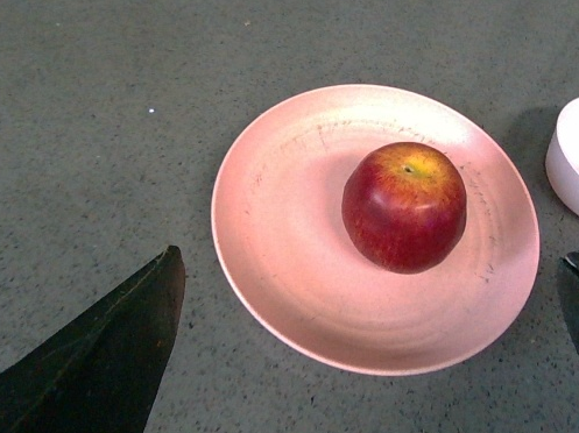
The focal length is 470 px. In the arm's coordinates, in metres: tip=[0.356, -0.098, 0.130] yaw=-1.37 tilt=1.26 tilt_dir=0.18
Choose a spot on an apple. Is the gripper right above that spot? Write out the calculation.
Apple: at (405, 206)
Where the gripper would land: below the picture
Error right in the picture ≈ 0.050 m
Error up in the picture ≈ 0.111 m
Picture right, in the arm's axes = (cos(yaw), sin(yaw)) = (cos(-1.37), sin(-1.37)) = (0.199, -0.980)
Picture up, in the arm's axes = (-sin(yaw), cos(yaw)) = (0.980, 0.199)
Move = error right × picture right + error up × picture up = 0.050 × (0.199, -0.980) + 0.111 × (0.980, 0.199) = (0.119, -0.027) m
New position = tip + move = (0.356, -0.098) + (0.119, -0.027) = (0.475, -0.125) m
Length of the move = √(0.119² + (-0.027)²) = 0.122 m
Lined up (within 0.02 m)? 0.122 ≥ 0.02, so no
